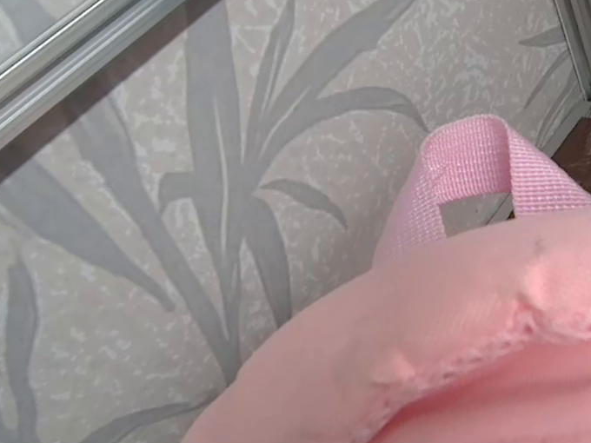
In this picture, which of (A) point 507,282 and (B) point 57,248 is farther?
(B) point 57,248

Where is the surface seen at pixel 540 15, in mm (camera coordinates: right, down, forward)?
(283, -224, 619)

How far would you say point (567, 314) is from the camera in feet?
0.264

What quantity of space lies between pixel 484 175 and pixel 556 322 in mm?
93

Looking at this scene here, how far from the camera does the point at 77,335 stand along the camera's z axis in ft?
1.528

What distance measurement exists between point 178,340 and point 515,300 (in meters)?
0.442

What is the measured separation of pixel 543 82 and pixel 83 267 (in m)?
0.513

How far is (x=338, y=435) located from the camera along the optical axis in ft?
0.330

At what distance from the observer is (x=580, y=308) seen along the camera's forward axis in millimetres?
80

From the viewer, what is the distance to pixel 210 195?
1.593ft

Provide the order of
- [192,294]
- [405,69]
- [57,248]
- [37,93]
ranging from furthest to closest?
[405,69]
[192,294]
[57,248]
[37,93]

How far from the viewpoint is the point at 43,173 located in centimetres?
42.7

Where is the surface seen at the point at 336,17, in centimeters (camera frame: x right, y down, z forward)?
(3.9, -16.5, 49.9)

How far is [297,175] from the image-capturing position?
0.519 metres

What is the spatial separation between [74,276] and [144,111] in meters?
0.116

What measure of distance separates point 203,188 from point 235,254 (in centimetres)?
6.0

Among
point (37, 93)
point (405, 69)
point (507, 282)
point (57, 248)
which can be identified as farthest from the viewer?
point (405, 69)

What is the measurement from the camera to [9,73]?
1.227 feet

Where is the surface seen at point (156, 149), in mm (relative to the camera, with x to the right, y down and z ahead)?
(-94, -50, 457)

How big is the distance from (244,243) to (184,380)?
0.369 ft

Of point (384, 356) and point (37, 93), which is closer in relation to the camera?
point (384, 356)

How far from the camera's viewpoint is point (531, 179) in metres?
0.158

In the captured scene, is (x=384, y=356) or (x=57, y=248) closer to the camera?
(x=384, y=356)
